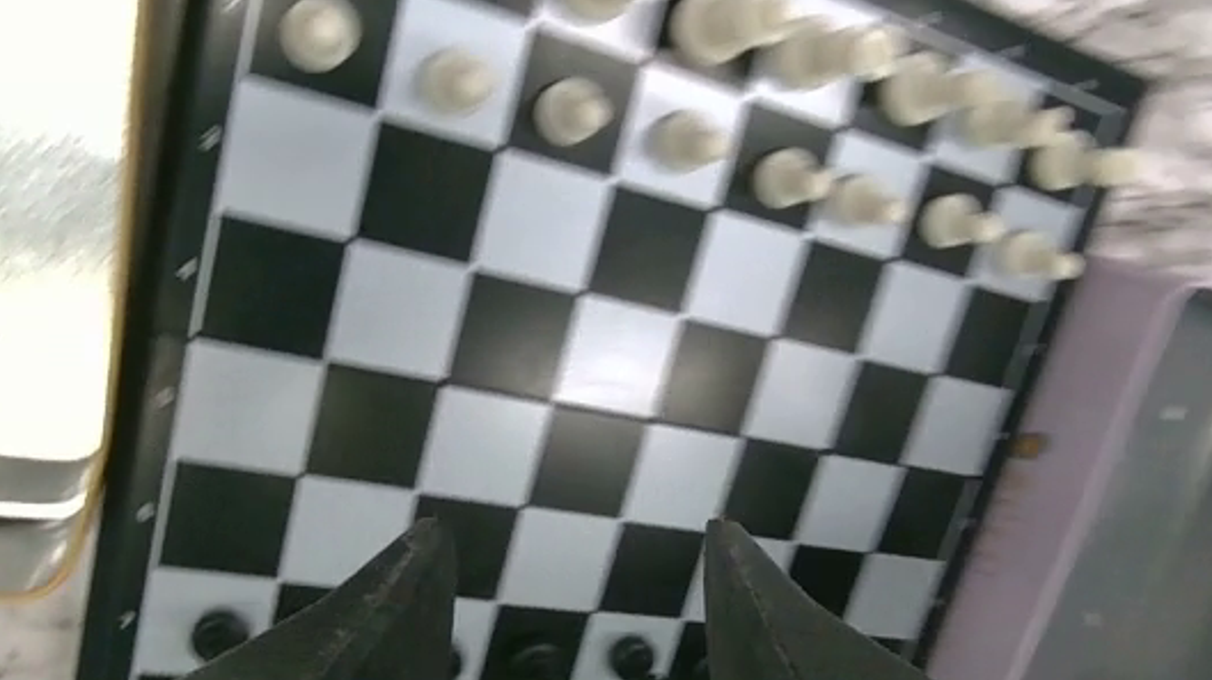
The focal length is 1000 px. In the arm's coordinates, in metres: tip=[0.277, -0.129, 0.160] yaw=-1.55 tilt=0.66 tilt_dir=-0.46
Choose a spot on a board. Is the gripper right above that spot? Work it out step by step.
Board: at (505, 333)
Going straight down, the gripper lands at: (429, 349)
Gap right in the image ≈ 0.020 m
Gap up in the image ≈ 0.003 m
Image right, in the arm's axes = (cos(yaw), sin(yaw)) = (cos(-1.55), sin(-1.55)) = (0.021, -1.000)
Image up, in the arm's axes = (-sin(yaw), cos(yaw)) = (1.000, 0.021)
Move = gap right × image right + gap up × image up = 0.020 × (0.021, -1.000) + 0.003 × (1.000, 0.021) = (0.003, -0.020) m
New position = tip + move = (0.277, -0.129) + (0.003, -0.020) = (0.280, -0.149) m
Length of the move = √(0.003² + (-0.020)²) = 0.02022 m
Lined up (within 0.02 m)? 0.02022 ≥ 0.02, so no
